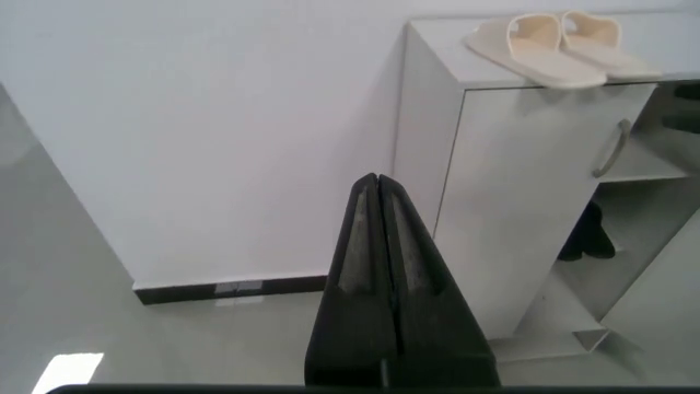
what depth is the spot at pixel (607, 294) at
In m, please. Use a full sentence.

From the lens, the spot at pixel (607, 294) is about 0.78 m away.

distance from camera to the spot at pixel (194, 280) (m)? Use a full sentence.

The range from the camera to the spot at pixel (194, 280) is 1.03 m.

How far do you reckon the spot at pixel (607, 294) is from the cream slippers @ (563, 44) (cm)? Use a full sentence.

In the real scene, the spot at pixel (607, 294) and the cream slippers @ (563, 44) are separated by 60 cm, point to point.

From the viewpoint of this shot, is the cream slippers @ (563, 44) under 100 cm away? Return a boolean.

true

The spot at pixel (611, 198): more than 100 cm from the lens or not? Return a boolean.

false

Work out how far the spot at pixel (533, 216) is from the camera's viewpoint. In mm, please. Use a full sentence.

The spot at pixel (533, 216) is at a depth of 597 mm.

